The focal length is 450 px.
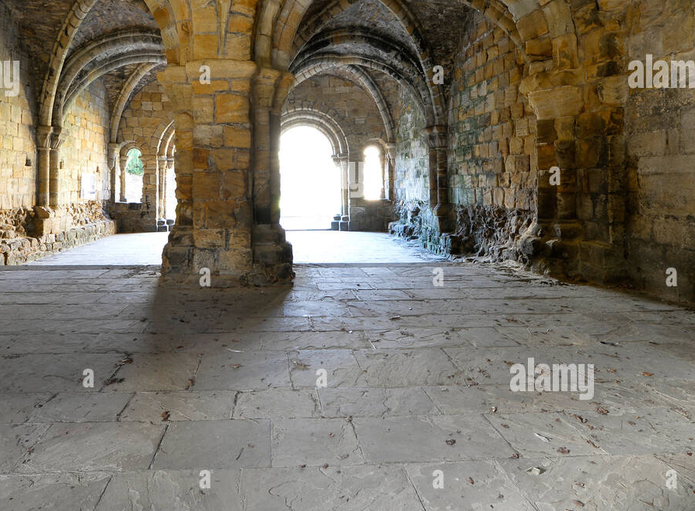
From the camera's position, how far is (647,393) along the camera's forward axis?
2.03 metres

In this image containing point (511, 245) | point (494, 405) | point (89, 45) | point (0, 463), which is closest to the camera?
point (0, 463)

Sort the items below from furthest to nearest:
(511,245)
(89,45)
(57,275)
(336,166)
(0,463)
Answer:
(336,166) → (89,45) → (511,245) → (57,275) → (0,463)

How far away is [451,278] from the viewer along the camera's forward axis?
4712mm

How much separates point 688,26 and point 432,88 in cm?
544

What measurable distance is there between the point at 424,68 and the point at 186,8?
5.47 m

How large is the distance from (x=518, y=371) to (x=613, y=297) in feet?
6.76

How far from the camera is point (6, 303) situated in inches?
131

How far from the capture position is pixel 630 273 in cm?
422

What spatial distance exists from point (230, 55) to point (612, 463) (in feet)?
12.7

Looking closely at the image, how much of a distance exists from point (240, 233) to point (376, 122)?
10.4 m

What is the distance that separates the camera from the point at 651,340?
276 centimetres

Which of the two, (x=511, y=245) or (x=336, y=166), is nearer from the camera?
(x=511, y=245)

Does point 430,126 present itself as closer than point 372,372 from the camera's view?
No

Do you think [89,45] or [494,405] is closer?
[494,405]

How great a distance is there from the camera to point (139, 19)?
7960mm

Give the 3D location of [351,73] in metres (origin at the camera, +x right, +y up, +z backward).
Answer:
(0.10, 5.21, -12.42)

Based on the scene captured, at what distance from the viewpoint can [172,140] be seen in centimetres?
1283

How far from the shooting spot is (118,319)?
3.00m

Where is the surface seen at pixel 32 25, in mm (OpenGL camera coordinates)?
(-5488, 3999, -7176)

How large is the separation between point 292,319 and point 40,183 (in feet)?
25.2

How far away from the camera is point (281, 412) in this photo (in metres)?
1.79

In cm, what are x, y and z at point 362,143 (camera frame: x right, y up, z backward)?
(43, 347, -1357)
